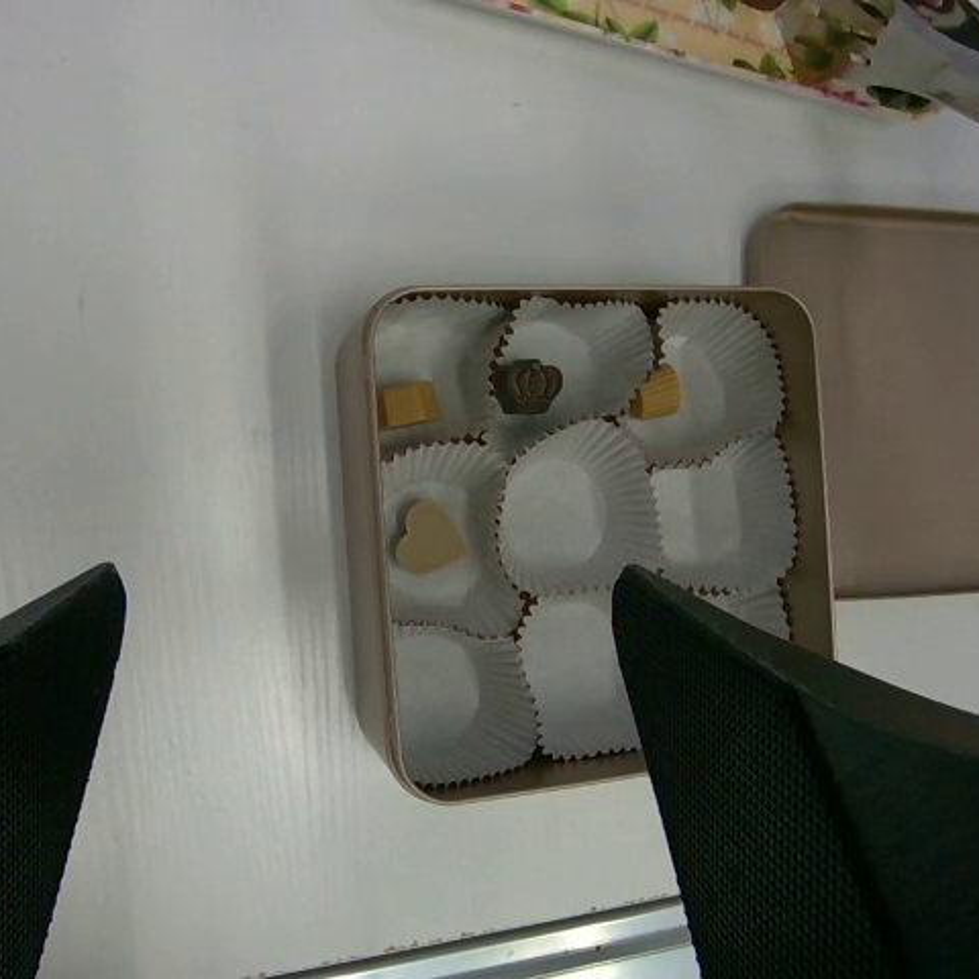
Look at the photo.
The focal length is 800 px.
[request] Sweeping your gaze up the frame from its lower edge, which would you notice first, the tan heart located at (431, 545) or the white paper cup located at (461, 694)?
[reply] The white paper cup
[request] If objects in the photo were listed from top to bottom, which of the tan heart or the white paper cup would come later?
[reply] The white paper cup
